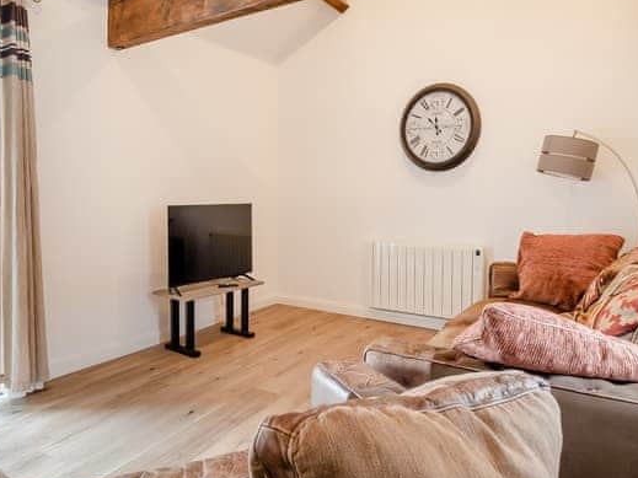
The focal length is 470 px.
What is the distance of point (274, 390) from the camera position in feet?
9.83

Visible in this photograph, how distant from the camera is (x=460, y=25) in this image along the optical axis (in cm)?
395

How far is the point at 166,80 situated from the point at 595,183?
10.8 feet

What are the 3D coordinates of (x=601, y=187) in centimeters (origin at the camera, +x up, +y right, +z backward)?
(39, 201, -367)

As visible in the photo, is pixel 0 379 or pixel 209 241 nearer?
pixel 0 379

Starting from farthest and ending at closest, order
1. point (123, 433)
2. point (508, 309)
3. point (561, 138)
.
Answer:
1. point (561, 138)
2. point (123, 433)
3. point (508, 309)

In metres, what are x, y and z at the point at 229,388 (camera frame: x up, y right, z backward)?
(-0.91, -0.57, -2.97)

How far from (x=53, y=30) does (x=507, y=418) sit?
125 inches

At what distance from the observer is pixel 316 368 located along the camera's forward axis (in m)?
1.42

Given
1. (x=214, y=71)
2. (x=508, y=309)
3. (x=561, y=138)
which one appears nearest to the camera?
(x=508, y=309)

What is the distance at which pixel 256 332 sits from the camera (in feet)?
13.4

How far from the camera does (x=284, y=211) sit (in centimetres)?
498

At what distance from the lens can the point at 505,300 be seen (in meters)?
3.22

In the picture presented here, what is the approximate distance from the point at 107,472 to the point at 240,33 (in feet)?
11.4

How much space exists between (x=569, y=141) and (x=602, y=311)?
1747 millimetres

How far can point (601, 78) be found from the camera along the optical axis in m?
3.60

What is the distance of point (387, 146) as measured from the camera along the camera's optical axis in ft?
14.3

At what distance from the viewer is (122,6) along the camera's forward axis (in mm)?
2919

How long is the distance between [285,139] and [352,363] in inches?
146

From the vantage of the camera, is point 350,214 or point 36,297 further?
point 350,214

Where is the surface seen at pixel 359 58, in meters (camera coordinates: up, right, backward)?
(1.71, 0.37, -4.40)

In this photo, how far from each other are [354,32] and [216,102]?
58.4 inches

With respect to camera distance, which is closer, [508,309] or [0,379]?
[508,309]
